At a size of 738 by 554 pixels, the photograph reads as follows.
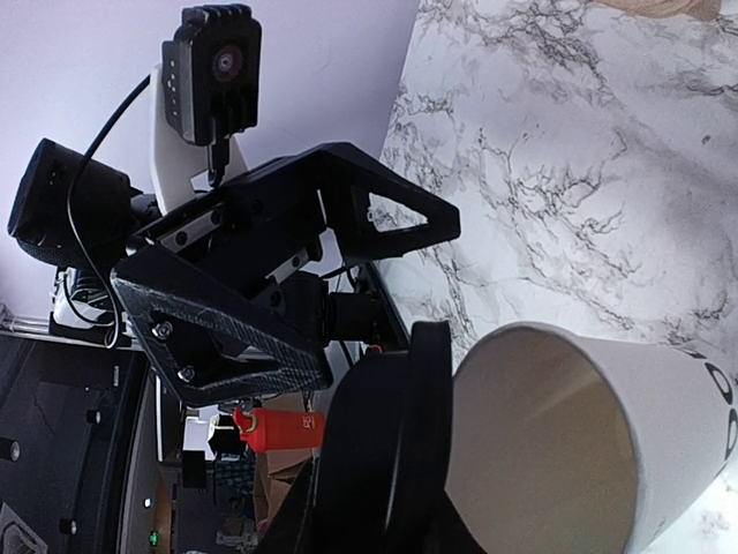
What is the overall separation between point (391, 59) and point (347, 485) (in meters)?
0.594

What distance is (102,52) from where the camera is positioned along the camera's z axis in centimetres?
43.5

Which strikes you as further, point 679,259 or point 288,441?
point 288,441

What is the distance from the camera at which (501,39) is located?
0.939 ft

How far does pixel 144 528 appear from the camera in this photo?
3.850m

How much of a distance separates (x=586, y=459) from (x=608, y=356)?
7.0cm

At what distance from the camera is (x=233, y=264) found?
0.579 ft

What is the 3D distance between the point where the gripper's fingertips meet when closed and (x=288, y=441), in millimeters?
711

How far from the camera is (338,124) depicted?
581mm

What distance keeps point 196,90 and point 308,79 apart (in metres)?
0.465

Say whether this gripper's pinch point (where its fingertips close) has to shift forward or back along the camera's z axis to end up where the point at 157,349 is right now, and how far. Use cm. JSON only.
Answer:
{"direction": "forward", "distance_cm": 3.4}

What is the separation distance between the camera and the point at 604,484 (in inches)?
4.75

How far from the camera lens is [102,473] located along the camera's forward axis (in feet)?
11.831

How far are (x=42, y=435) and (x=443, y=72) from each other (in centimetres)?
495.9

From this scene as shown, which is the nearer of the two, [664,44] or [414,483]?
[414,483]

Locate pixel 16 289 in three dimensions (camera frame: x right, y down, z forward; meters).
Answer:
(-0.687, 0.031, 0.591)

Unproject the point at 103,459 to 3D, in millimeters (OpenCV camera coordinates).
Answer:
(-3073, 2230, 3730)

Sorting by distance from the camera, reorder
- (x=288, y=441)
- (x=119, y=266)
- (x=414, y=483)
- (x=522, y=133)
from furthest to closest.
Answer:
1. (x=288, y=441)
2. (x=522, y=133)
3. (x=119, y=266)
4. (x=414, y=483)

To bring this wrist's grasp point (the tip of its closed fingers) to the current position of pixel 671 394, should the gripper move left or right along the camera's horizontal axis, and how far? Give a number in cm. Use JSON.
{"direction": "right", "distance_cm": 8.2}

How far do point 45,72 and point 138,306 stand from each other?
1.957 feet

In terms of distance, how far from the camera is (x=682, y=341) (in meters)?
0.139

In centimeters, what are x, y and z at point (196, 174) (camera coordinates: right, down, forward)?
(-7.3, -4.5, 16.6)

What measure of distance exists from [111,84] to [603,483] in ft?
2.238

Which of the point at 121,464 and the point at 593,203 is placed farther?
the point at 121,464

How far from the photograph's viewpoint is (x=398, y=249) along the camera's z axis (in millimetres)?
194

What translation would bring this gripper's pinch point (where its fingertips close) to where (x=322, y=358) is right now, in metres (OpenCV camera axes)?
(-0.011, -0.029, 0.012)

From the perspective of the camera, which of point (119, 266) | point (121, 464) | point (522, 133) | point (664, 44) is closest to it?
point (119, 266)
